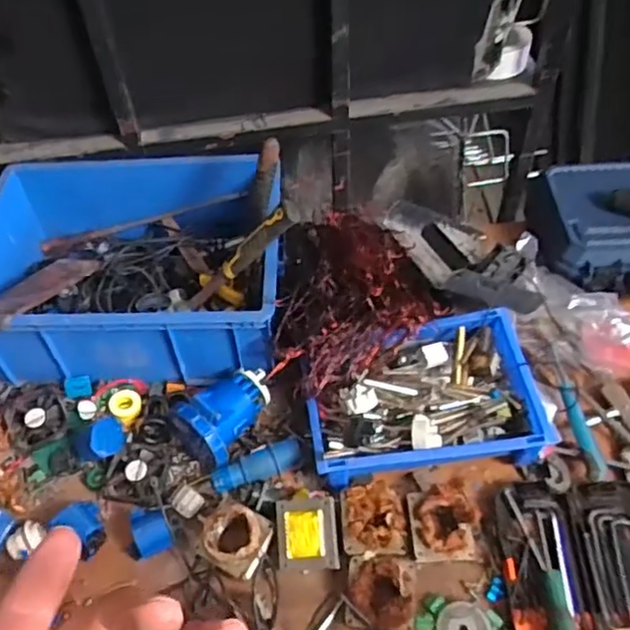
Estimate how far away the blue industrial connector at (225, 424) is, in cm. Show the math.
Edges: (182, 443), (269, 391)
Actual span ≈ 14.5 cm
Span in pixels = √((269 - 182)² + (443 - 391)²) = 101 px
Focal length ≈ 640 px
Distance from the camera = focal length · actual span / span in pixels = 640 · 14.5 / 101 = 91.9 cm
